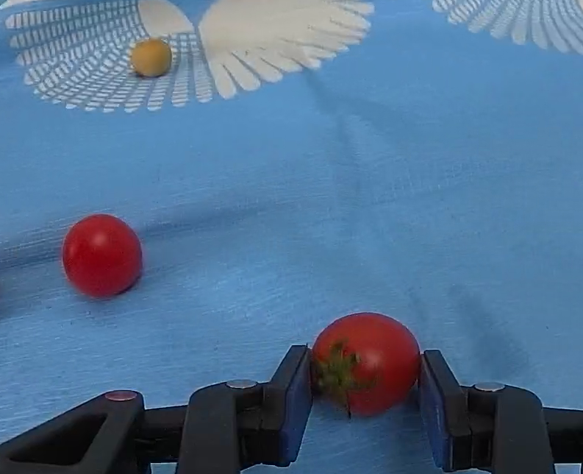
Operator: Tell me how far into the scene the spot at x=244, y=104 sits, measured from the camera. Give it in cm.
Robot: ~28.7 centimeters
Operator: What's the depth to the stemmed tomato at x=367, y=363, in cm?
Robot: ~12.5 centimeters
Operator: What distance is the spot at x=194, y=433 from the camera at, in cm?
Robot: ~8.2 centimeters
Operator: Which of these two is further from the camera: the spot at x=480, y=54, the spot at x=545, y=186?
Robot: the spot at x=480, y=54
Operator: What's the depth of the spot at x=54, y=44 in this frame, in cm?
Robot: ~35.6 centimeters
Operator: Estimate the distance from the camera to the spot at x=87, y=387. Give it in cm.
Robot: ~16.5 centimeters
Operator: How far away from the viewer does the spot at x=295, y=283 sit, in cm?
Robot: ~19.0 centimeters
